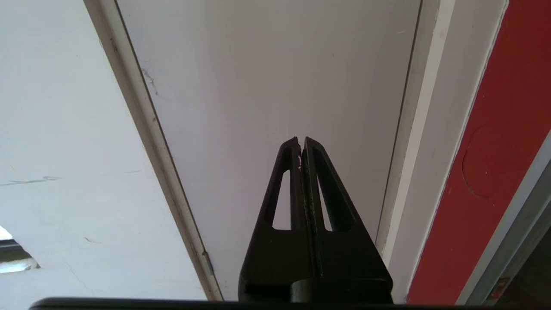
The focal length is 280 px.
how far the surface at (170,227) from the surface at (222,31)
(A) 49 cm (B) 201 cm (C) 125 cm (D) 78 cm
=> (A)
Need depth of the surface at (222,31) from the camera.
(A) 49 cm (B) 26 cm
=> (A)
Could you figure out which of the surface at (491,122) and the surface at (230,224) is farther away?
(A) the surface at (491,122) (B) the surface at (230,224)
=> (B)
